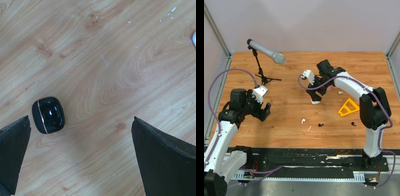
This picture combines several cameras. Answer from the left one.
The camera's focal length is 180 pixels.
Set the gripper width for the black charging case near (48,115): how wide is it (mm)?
approx. 45 mm
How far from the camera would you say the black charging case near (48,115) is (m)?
approx. 0.255 m
